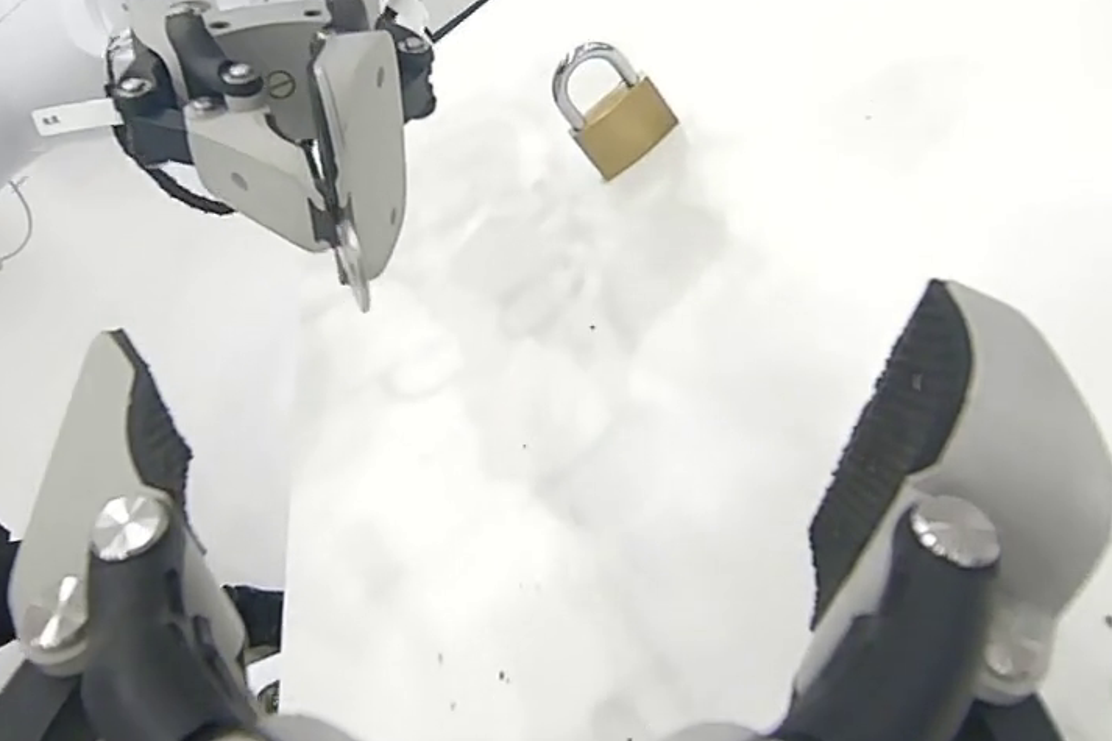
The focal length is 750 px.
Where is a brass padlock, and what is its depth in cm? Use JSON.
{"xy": [632, 117], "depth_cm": 35.1}
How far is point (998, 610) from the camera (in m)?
0.074
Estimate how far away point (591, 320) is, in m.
0.317
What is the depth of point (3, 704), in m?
0.075
